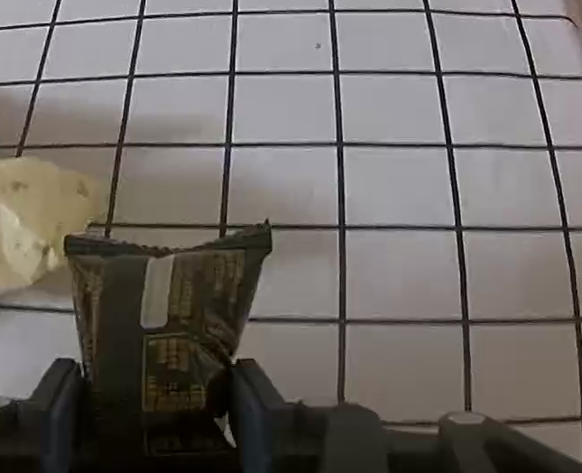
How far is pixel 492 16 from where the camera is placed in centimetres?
31.0

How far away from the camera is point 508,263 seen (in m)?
0.26

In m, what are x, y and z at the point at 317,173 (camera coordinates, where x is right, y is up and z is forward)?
(0.011, 0.025, 0.275)

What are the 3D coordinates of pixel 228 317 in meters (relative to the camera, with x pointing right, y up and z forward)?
(-0.012, -0.016, 0.131)

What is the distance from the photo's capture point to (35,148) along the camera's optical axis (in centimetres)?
28.4

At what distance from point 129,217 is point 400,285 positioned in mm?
112

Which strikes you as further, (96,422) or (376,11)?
(376,11)

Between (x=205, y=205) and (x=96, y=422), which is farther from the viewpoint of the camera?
(x=205, y=205)

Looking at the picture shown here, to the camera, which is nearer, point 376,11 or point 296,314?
point 296,314

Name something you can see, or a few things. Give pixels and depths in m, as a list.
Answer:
- dark snack packet [167,317]: 0.128 m
- checked table [262,10]: 0.314 m

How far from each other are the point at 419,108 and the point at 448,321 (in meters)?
0.10

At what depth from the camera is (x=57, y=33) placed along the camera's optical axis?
313mm

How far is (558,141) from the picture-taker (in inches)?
11.00

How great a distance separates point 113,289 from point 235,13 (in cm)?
22.4

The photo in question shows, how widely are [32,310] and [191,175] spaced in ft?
0.28

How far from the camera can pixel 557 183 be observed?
271 millimetres

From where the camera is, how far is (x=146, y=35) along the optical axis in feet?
1.02

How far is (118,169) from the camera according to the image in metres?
0.28
